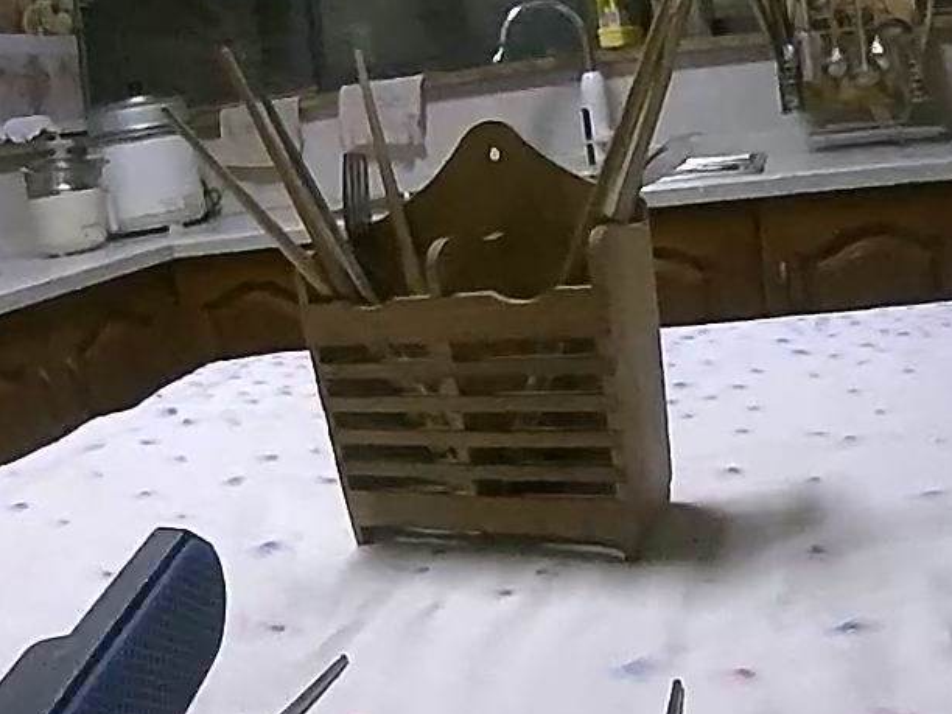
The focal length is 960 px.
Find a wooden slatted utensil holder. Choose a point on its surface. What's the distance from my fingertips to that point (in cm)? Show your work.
Where the fingertips would meet: pixel (624, 523), depth ≈ 12.9 cm
Wooden slatted utensil holder: pixel (497, 402), depth ≈ 39.0 cm
Ahead = object depth - fingertip depth = 39.0 - 12.9 = 26.1 cm
Right of the fingertips ≈ -5.0 cm
Down from the fingertips ≈ 2.2 cm
Straight-line distance = sqrt(ahead^2 + right^2 + down^2) = sqrt(26.1^2 + (-5.0)^2 + 2.2^2) = 26.7 cm
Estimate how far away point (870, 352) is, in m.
0.63
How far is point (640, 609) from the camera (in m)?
0.34
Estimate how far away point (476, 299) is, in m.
0.38
